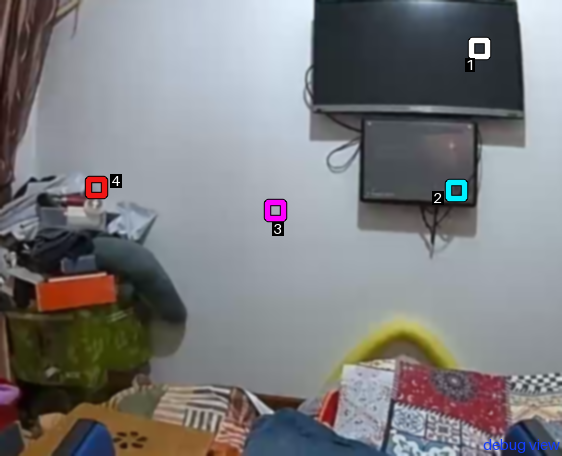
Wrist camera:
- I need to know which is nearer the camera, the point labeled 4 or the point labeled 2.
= point labeled 2
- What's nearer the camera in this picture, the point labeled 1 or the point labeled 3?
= point labeled 1
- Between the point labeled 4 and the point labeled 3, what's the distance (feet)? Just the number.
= 2.7
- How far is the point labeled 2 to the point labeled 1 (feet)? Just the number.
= 1.7
